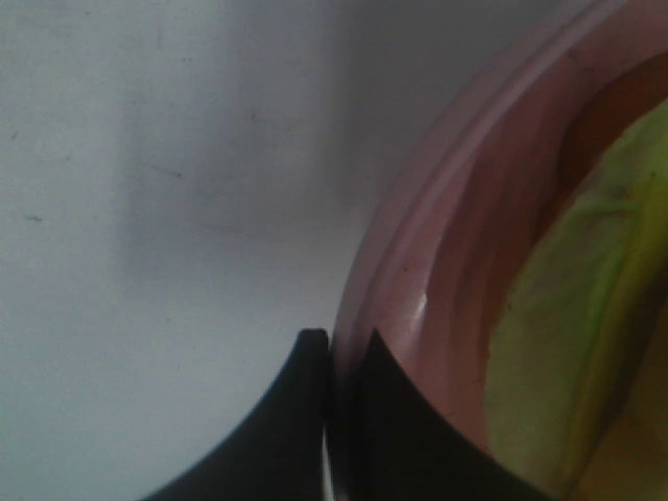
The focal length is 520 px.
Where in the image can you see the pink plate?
(418, 262)

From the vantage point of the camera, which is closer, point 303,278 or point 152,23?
point 152,23

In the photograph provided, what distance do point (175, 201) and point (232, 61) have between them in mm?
49

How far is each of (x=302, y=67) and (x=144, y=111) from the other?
5.1 centimetres

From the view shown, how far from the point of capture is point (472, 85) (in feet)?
0.606

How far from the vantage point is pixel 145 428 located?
7.73 inches

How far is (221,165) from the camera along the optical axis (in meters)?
0.172

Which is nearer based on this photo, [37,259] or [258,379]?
[37,259]

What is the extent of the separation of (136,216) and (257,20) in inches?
2.89

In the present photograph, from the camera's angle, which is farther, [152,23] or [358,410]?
[152,23]

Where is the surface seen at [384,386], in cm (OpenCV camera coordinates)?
(0.9, 2.7, 8.9)

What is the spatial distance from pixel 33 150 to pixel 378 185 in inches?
4.35

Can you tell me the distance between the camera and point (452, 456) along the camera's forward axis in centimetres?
6.9

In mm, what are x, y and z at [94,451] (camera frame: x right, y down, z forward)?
(-88, 82, 194)

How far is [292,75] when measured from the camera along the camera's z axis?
16.9 centimetres

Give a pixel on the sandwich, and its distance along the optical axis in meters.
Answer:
(564, 346), 0.112 meters

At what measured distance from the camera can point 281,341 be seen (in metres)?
0.199

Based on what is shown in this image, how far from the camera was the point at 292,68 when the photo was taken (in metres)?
0.168

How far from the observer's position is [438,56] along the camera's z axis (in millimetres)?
179
